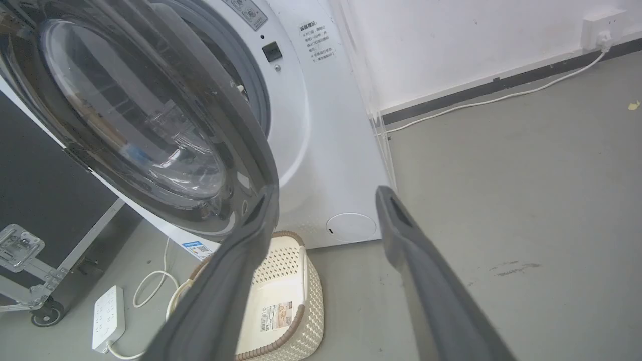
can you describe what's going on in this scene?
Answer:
a gripper is pointed at a white front-loading washing machine with its door hanging open. a cream basket with a brown rim sits on the grey floor by it, with a white power strip off to the left. on the right there's mostly bare floor, and a white cable runs along the wall to an outlet.
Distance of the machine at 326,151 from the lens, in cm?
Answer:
42.1 centimetres
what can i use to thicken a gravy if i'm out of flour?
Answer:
a cornstarch slurry
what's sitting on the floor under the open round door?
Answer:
a cream-colored basket
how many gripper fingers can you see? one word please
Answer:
two
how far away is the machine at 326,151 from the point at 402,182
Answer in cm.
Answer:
39.0 centimetres
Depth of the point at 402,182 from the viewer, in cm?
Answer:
72.7 centimetres
